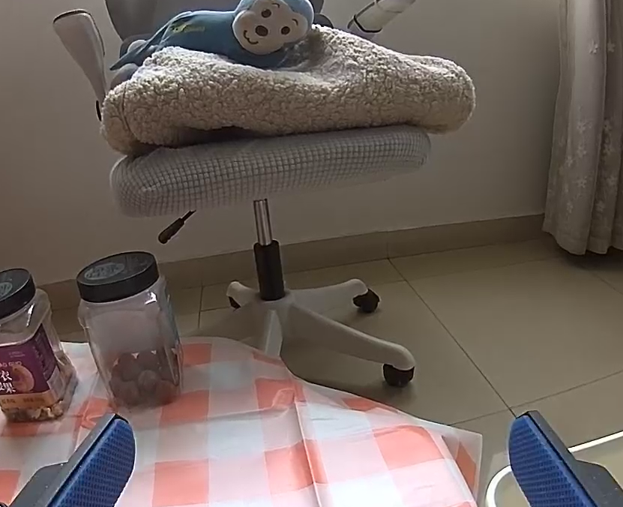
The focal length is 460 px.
How far from the camera would you say the surface at (561, 415) is, in millimetres? No need to be exact. Answer in JSON.
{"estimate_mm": 749}
How far from the camera would you say the surface at (196, 311) is, in millimetres? No need to be exact. Answer in JSON.
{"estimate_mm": 1274}
How far from the camera would you say the surface at (358, 115) is, in millimetres? No need to be exact. Answer in JSON.
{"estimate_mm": 613}
